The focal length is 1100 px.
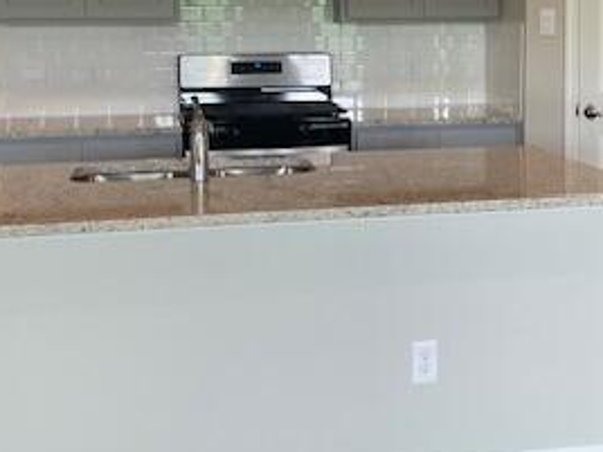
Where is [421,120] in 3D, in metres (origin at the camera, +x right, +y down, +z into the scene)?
(0.54, -0.47, 4.92)

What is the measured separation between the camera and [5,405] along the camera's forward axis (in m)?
2.96

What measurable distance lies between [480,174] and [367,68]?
92.7 inches

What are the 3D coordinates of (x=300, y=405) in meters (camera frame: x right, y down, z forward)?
(0.00, 0.48, 3.06)

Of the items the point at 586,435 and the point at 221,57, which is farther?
the point at 221,57

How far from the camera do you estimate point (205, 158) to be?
316 cm

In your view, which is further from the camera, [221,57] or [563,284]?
[221,57]

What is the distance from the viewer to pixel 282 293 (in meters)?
3.01

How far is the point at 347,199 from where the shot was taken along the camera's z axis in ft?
9.35

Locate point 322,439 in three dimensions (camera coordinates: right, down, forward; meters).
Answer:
(0.06, 0.57, 3.07)

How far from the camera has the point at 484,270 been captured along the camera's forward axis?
3076 millimetres

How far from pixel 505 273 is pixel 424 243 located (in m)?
0.25

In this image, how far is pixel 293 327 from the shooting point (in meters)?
3.02

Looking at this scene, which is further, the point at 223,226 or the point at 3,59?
the point at 3,59

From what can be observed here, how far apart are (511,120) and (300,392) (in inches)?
88.6

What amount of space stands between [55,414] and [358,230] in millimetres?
896

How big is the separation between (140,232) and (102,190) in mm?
209

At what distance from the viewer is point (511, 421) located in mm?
3147

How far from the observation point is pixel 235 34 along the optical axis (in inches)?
209

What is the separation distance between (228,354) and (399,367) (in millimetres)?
466

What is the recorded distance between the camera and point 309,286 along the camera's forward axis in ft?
9.89
